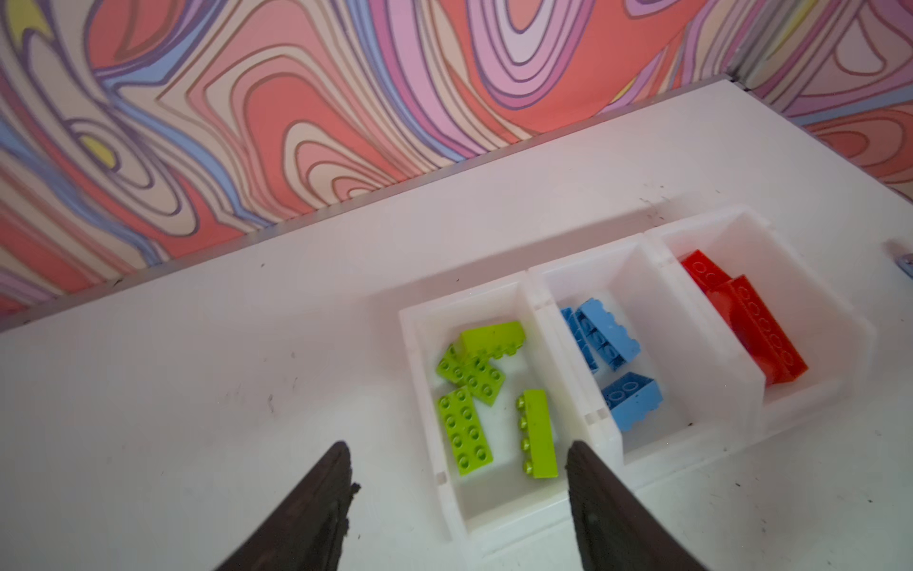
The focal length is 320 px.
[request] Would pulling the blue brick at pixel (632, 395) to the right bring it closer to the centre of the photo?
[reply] no
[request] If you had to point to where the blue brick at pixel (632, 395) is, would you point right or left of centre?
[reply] right
